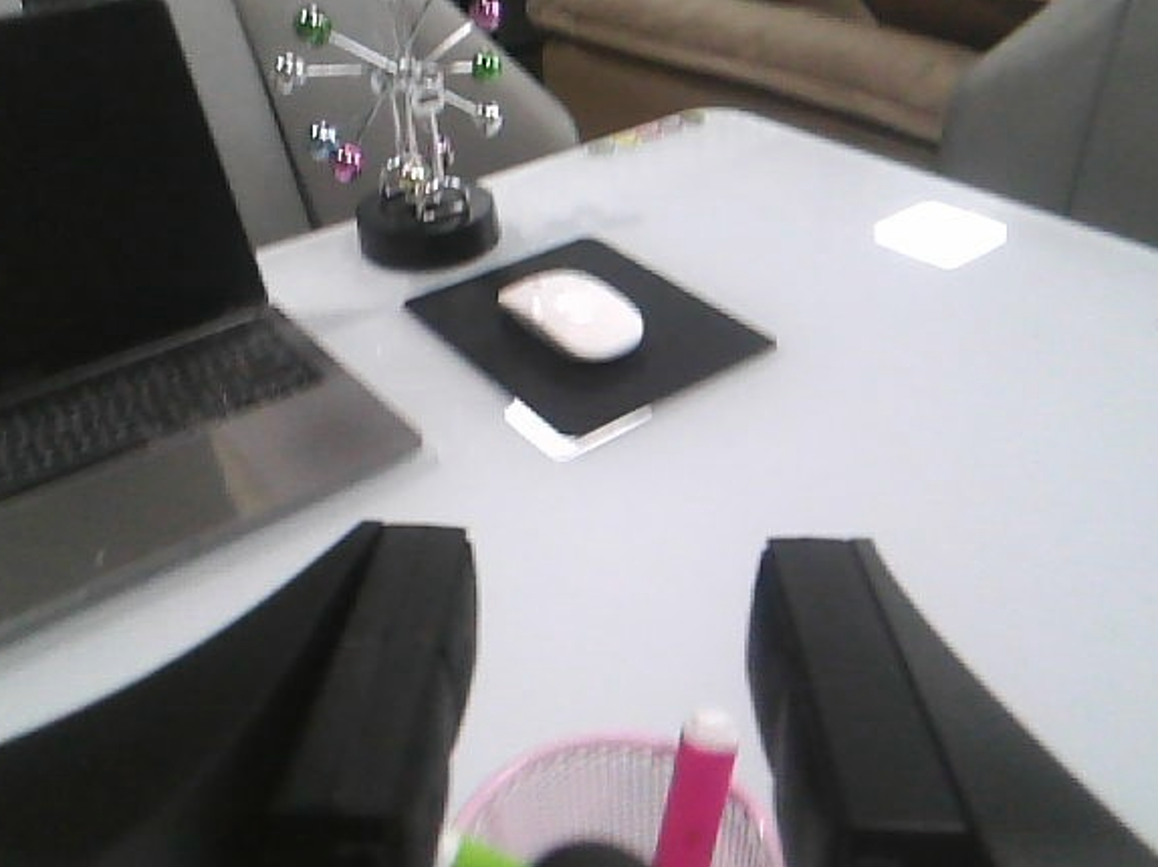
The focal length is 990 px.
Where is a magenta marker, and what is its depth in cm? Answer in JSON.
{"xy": [707, 749], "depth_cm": 25.5}
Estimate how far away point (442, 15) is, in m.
0.93
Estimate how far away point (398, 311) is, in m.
0.67
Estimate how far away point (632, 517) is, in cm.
49.7
